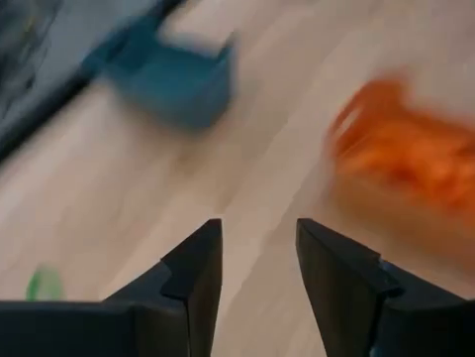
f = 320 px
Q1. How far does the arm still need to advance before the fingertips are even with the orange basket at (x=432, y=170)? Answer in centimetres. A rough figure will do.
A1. 11 cm

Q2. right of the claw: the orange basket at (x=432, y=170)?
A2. yes

